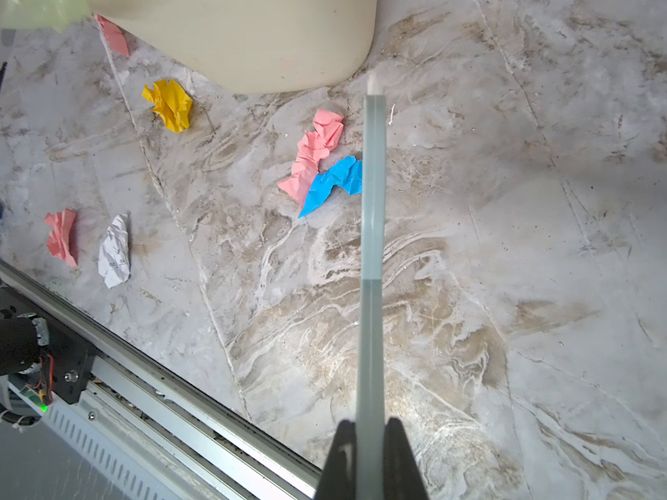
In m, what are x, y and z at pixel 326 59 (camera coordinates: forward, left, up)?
(0.287, 0.004, 0.149)

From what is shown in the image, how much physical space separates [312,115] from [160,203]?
0.685 feet

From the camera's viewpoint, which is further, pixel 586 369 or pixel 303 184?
pixel 303 184

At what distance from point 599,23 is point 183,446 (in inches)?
20.97

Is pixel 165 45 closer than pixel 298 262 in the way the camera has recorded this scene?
Yes

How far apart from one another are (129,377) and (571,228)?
0.48m

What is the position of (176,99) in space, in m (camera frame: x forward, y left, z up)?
(0.415, 0.177, 0.163)

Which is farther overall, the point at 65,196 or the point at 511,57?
the point at 65,196

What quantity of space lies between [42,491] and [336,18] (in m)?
0.61

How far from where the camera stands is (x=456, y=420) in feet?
0.90

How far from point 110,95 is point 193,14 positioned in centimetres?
31.2

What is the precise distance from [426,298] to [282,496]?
0.22 meters

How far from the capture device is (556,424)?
0.24m

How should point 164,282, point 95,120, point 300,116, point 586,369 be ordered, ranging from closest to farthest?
point 586,369 < point 300,116 < point 164,282 < point 95,120

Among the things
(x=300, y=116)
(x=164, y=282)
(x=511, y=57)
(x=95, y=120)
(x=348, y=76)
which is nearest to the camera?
(x=511, y=57)

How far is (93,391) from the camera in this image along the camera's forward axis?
45.3cm

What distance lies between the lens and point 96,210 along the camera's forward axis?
0.47m

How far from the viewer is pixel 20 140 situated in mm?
545

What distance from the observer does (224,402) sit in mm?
373

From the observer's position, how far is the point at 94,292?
1.521 feet

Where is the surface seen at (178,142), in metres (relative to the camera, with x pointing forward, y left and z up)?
(0.417, 0.175, 0.117)

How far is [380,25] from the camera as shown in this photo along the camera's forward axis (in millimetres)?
317

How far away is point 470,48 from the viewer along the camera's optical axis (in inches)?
11.06
